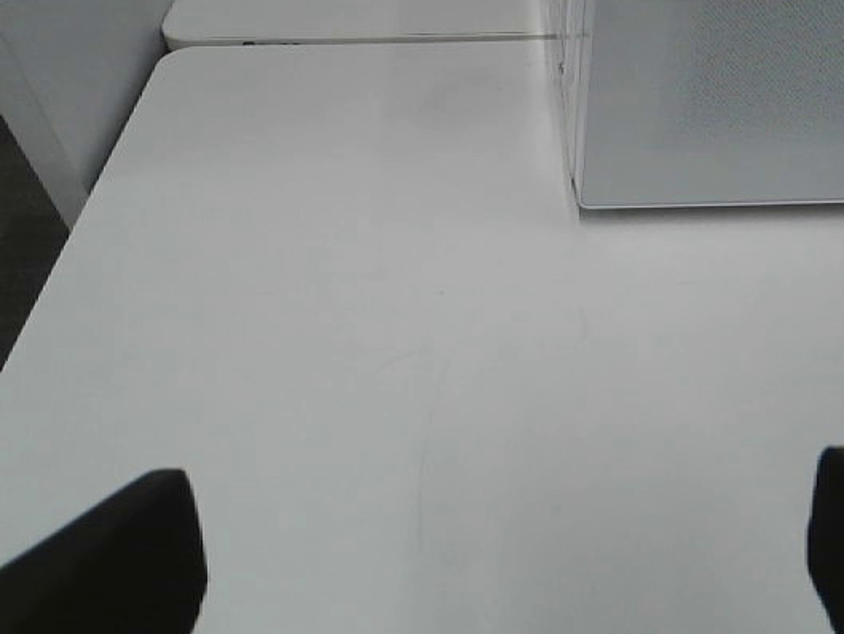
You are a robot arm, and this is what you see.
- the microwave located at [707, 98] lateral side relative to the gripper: Right
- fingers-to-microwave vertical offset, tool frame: Up: 4 cm
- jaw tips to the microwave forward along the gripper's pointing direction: 38 cm
